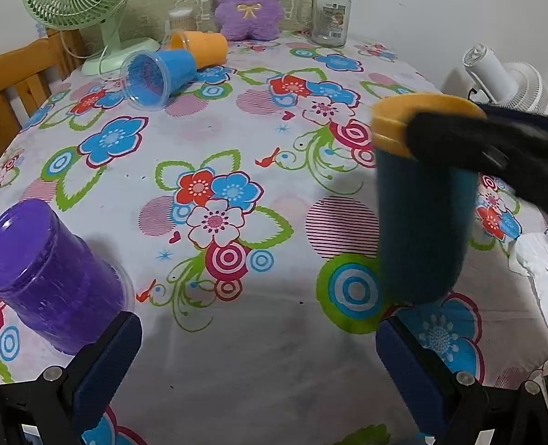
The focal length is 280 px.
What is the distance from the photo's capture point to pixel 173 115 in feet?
0.952

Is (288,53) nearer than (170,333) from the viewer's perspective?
No

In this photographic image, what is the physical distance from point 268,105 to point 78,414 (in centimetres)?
31.8

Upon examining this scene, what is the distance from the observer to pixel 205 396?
0.415 feet

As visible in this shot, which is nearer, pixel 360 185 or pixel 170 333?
pixel 170 333

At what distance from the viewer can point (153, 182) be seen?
223 millimetres

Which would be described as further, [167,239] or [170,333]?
[167,239]

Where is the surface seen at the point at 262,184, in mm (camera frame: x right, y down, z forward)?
(-9, -30, 224)

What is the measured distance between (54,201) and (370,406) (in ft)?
0.984

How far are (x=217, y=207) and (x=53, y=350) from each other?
0.159 m

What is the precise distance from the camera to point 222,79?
0.353 metres

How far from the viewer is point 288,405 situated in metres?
0.126

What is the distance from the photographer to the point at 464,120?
2.63 inches

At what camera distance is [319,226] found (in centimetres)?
20.0

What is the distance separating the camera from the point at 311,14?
0.441 metres

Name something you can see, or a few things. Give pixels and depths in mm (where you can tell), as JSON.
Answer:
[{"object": "flowered tablecloth", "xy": [254, 349], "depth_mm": 145}, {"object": "purple cup", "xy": [47, 276], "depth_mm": 92}, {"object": "orange cup", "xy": [200, 46], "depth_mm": 333}, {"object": "wooden chair", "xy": [1, 97]}, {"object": "glass jar", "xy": [330, 14]}, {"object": "blue cup", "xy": [157, 78]}]

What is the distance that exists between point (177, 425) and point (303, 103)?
32.6 cm

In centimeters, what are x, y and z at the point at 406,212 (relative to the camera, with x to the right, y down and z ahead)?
(6.1, -0.5, 11.9)
